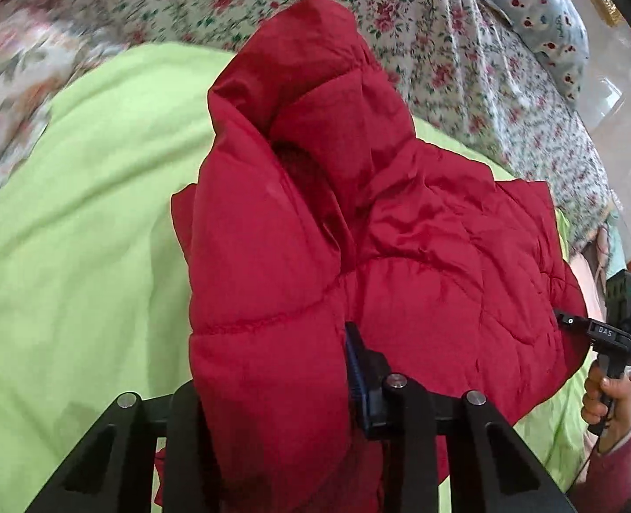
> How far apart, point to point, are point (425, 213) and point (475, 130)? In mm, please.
About 427 mm, straight-line.
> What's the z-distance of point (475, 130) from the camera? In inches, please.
Close to 17.3 in.
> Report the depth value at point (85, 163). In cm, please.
That's 18.0 cm.
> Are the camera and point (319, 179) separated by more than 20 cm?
nope
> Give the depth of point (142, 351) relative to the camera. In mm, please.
Somewhere near 157 mm.
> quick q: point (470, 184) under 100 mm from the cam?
nope
